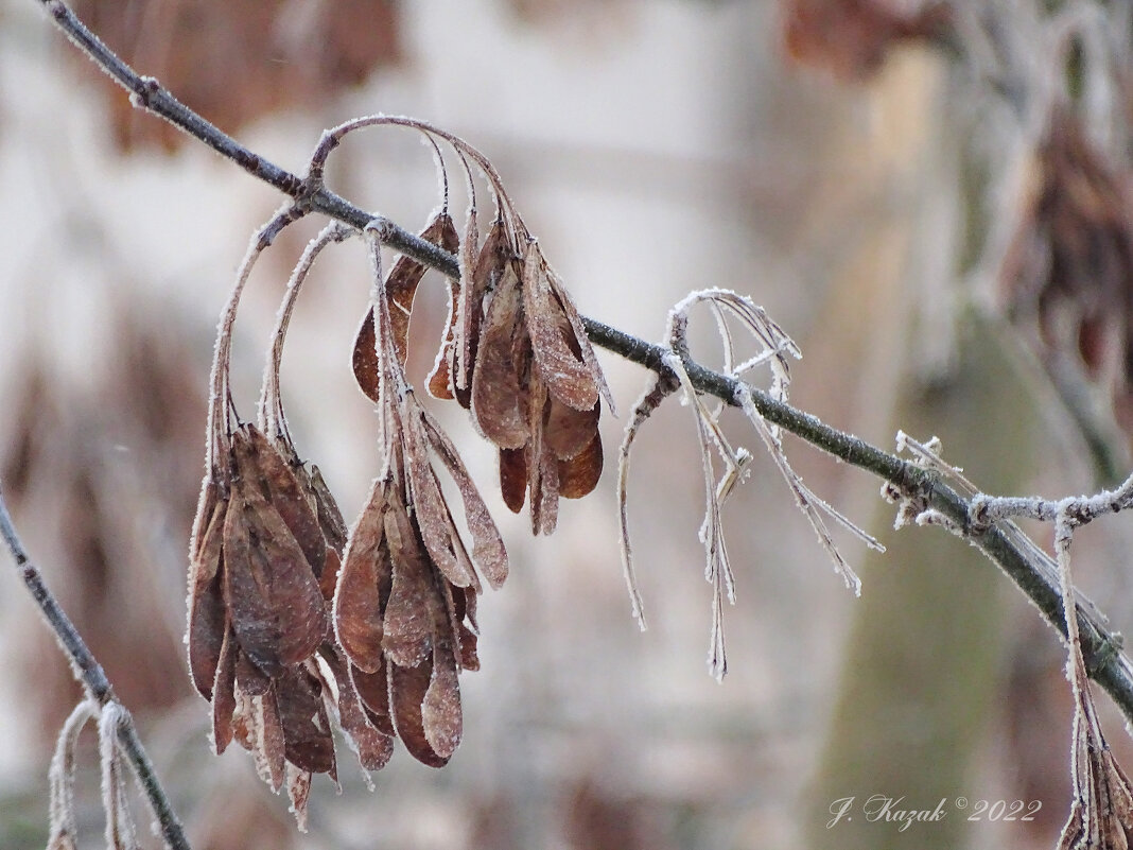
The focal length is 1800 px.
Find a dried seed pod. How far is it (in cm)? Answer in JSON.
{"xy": [207, 599], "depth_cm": 30.7}
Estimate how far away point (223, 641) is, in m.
0.306
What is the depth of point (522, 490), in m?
0.318
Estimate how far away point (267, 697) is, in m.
0.308
